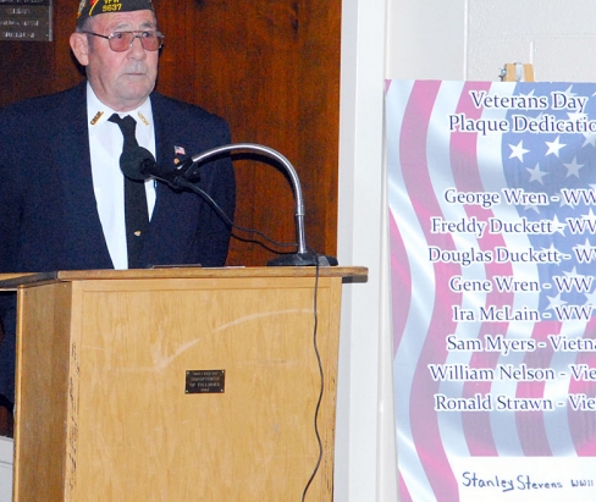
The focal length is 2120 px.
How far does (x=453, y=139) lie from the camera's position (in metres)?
5.06

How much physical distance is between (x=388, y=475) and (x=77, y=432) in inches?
83.7

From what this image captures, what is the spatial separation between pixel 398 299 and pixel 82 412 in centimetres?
103

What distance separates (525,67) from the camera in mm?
5190

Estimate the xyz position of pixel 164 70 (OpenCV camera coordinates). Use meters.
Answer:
(-0.42, -0.56, 6.60)

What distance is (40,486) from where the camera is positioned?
14.9ft

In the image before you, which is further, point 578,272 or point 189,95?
point 189,95

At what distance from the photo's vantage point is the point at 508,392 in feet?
16.2

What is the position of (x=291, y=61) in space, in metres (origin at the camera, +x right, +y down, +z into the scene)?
(-0.02, -0.55, 6.16)

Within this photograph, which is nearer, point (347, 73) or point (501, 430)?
point (501, 430)

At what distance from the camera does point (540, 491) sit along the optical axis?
4.88m

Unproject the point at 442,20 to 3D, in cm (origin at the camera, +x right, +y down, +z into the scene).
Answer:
(40, -64, 588)

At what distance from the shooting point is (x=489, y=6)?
5.77 metres

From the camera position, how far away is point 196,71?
6.49 metres

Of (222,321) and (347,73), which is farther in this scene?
(347,73)

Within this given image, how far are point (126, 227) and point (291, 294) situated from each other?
3.99ft

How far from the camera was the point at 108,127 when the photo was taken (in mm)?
5874

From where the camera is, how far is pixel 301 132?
242 inches

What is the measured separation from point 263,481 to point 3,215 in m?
1.66

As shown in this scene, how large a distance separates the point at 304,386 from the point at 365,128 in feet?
5.01

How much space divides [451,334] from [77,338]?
3.61 feet
